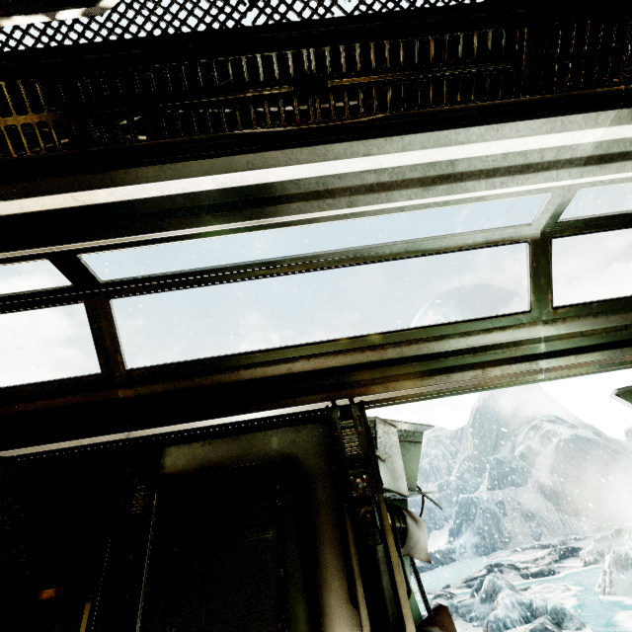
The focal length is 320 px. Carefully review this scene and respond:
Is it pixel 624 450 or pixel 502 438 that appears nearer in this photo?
pixel 624 450

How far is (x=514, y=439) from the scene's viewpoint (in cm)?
5291

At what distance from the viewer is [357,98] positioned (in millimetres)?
1749

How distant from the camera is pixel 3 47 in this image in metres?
1.62

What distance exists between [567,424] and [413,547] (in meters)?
61.1

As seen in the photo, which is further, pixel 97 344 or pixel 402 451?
pixel 402 451

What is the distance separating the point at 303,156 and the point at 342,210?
47 centimetres

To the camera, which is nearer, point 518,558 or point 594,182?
point 594,182

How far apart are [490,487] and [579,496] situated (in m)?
10.4

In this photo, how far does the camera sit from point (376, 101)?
5.78 feet

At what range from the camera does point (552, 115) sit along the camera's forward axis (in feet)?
6.07

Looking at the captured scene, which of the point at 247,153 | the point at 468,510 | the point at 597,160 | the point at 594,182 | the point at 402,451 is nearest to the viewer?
the point at 247,153

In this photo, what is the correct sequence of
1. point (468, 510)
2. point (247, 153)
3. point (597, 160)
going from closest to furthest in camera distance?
point (247, 153) < point (597, 160) < point (468, 510)

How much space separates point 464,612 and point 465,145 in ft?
53.2

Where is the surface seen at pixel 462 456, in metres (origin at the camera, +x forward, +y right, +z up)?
(62.41, 28.96, -27.79)

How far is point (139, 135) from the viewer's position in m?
1.74

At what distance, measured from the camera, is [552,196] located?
2326 millimetres

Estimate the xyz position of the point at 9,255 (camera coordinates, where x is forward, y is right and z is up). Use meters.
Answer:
(2.10, -2.03, 0.40)

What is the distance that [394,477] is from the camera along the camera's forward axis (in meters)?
2.72

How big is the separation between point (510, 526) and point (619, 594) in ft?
100

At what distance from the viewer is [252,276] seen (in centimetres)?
251

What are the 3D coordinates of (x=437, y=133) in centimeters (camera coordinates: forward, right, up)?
(184, 71, 106)

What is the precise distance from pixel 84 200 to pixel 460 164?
232 cm
